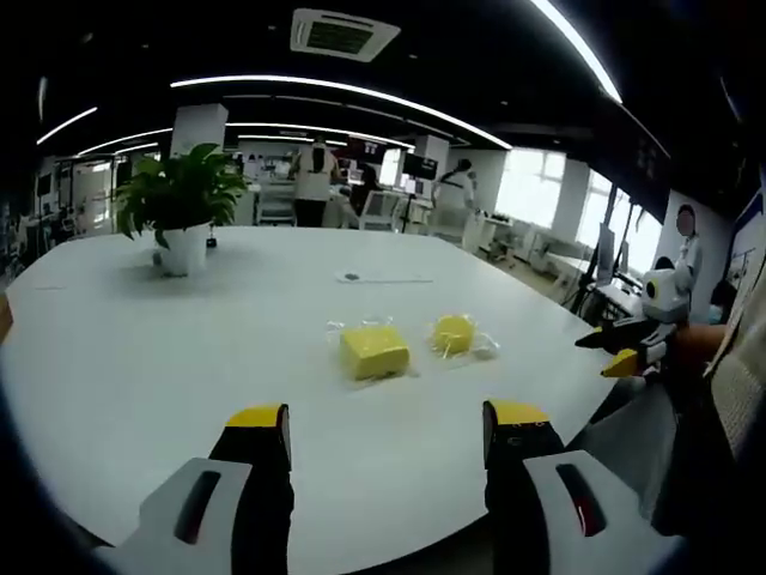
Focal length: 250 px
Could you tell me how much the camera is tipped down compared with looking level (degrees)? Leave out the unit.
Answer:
24
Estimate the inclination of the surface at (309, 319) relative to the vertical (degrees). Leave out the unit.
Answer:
90
